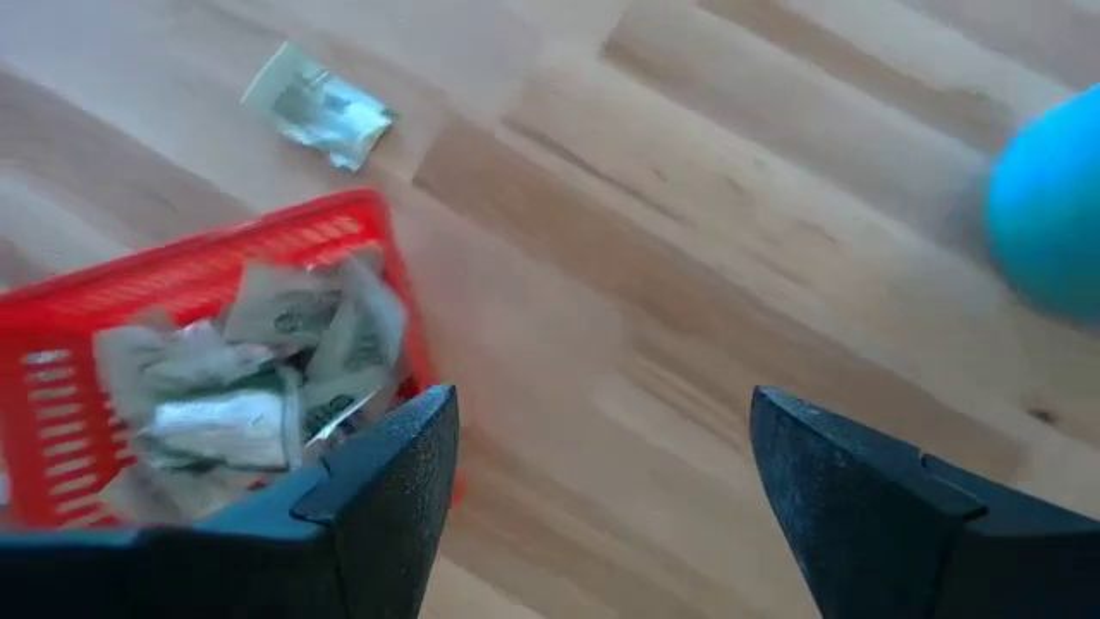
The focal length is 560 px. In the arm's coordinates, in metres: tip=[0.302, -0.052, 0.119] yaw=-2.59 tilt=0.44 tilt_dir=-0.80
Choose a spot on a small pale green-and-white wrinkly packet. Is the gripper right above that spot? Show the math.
Small pale green-and-white wrinkly packet: at (327, 114)
Where the gripper would land: (615, 374)
Error right in the picture ≈ -0.130 m
Error up in the picture ≈ 0.117 m
Picture right, in the arm's axes = (cos(yaw), sin(yaw)) = (cos(-2.59), sin(-2.59)) = (-0.852, -0.524)
Picture up, in the arm's axes = (-sin(yaw), cos(yaw)) = (0.524, -0.852)
Move = error right × picture right + error up × picture up = -0.130 × (-0.852, -0.524) + 0.117 × (0.524, -0.852) = (0.172, -0.032) m
Goal = tip + move = (0.302, -0.052) + (0.172, -0.032) = (0.474, -0.084) m
Distance to move = √(0.172² + (-0.032)²) = 0.175 m
Lined up (within 0.02 m)? 0.175 ≥ 0.02, so no
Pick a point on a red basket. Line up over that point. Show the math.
Red basket: at (62, 432)
Where the gripper would land: (615, 374)
Error right in the picture ≈ -0.209 m
Error up in the picture ≈ -0.022 m
Picture right, in the arm's axes = (cos(yaw), sin(yaw)) = (cos(-2.59), sin(-2.59)) = (-0.852, -0.524)
Picture up, in the arm's axes = (-sin(yaw), cos(yaw)) = (0.524, -0.852)
Move = error right × picture right + error up × picture up = -0.209 × (-0.852, -0.524) + (-0.022) × (0.524, -0.852) = (0.167, 0.128) m
Goal = tip + move = (0.302, -0.052) + (0.167, 0.128) = (0.469, 0.076) m
Distance to move = √(0.167² + 0.128²) = 0.210 m
Lined up already (within 0.02 m)? 0.210 ≥ 0.02, so no
